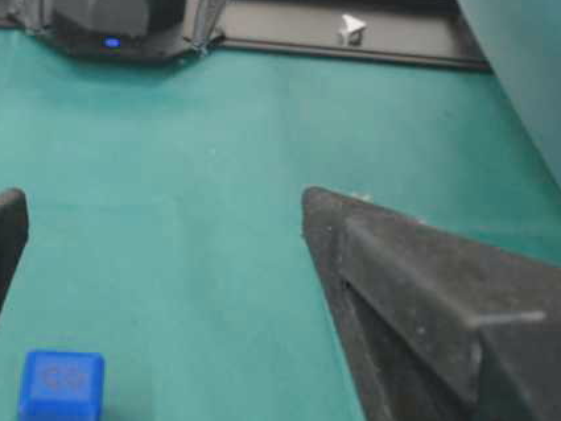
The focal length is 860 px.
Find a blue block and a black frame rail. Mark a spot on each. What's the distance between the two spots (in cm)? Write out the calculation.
Blue block: pixel (62, 401), depth ≈ 40.0 cm
Black frame rail: pixel (382, 31), depth ≈ 82.9 cm
Gap in the image plane ≈ 35.0 cm
Depth gap = 82.9 − 40.0 = 42.9 cm
Distance = √(gap in the image plane² + depth gap²) = √(35.0² + 42.9²) = 55.4 cm
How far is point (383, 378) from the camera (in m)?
0.12
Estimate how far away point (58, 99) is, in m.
0.68
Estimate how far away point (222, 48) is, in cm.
77.1
